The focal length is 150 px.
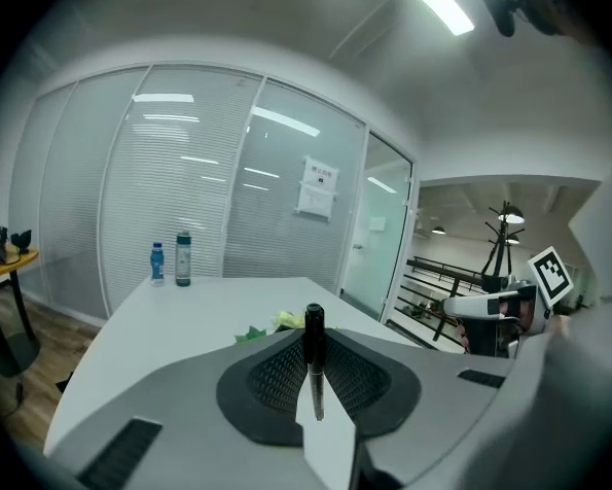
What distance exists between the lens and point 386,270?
1.975 meters

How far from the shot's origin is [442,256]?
2.736 m

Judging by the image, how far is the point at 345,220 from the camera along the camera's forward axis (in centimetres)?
146.5

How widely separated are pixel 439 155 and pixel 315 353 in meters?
2.665

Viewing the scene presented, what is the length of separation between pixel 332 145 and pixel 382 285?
6.054 feet

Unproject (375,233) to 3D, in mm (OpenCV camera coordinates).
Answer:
(1052, -185, 2205)

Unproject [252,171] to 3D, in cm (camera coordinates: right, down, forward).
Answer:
(-40.9, -56.1, 110.1)

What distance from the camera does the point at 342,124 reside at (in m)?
1.311

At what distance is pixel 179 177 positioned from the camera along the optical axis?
90.4 cm

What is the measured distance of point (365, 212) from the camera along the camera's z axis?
2402 millimetres

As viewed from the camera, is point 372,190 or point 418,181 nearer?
point 418,181

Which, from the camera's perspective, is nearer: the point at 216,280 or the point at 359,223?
the point at 216,280

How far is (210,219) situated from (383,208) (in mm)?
2163

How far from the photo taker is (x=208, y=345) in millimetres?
342

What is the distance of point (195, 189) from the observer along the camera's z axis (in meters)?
0.963

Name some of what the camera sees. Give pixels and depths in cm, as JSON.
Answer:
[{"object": "black marker", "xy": [315, 343], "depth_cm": 9.5}]

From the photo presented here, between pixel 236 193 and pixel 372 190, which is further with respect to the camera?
pixel 372 190

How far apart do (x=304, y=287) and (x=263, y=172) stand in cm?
90.9
